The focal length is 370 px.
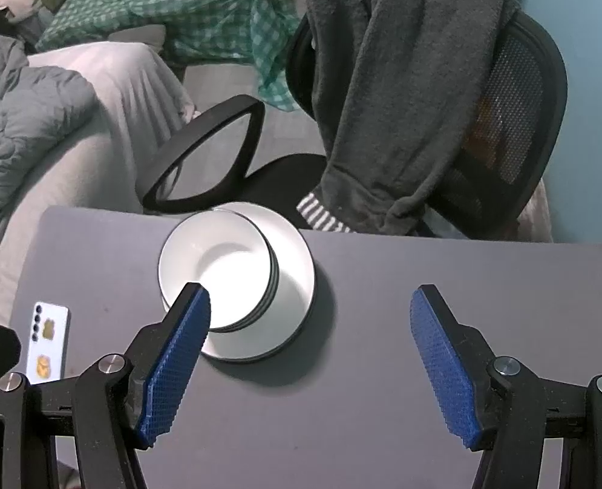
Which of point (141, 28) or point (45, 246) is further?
point (141, 28)

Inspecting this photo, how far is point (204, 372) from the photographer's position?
1.332 ft

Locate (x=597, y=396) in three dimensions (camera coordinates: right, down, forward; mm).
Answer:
(72, 40, 66)

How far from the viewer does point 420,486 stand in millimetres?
334

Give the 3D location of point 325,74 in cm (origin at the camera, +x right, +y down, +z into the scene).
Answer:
(3.6, -25.0, 51.5)

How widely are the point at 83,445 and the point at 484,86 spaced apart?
1.557 feet

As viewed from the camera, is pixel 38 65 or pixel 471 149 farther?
pixel 38 65

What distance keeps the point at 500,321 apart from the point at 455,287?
68 mm

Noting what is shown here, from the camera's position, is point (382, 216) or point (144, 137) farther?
point (144, 137)

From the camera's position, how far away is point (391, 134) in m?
0.52

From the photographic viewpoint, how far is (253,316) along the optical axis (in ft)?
1.12

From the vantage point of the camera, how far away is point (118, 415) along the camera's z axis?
0.07 meters

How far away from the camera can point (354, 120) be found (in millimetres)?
547

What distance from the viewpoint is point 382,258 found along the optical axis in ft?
1.41

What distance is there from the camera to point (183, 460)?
36.9 cm

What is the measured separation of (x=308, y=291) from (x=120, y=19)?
4.815 feet

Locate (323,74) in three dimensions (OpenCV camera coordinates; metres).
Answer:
(0.033, -0.251, 0.516)

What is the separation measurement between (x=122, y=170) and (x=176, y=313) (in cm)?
103.4

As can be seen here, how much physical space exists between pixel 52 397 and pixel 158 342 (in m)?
0.03

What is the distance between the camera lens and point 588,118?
515 millimetres

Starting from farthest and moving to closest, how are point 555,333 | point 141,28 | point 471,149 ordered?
1. point 141,28
2. point 471,149
3. point 555,333

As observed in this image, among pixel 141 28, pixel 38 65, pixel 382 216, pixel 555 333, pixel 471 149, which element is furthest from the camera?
pixel 141 28

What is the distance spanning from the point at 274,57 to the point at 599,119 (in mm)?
1225
